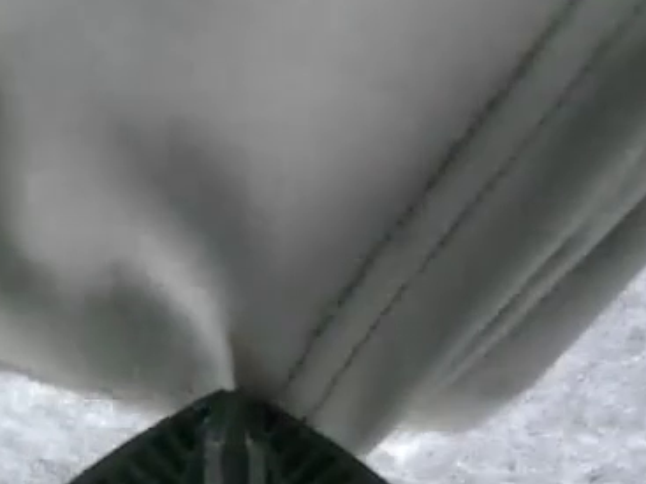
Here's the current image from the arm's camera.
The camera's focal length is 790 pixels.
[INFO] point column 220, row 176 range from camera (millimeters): 133
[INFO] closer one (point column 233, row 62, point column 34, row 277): point column 233, row 62
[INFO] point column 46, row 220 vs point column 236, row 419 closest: point column 236, row 419
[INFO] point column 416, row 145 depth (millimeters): 125
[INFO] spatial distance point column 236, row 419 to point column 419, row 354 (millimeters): 37
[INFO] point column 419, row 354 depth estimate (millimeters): 143
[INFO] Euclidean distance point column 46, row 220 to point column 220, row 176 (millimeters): 37
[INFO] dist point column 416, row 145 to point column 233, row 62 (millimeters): 31
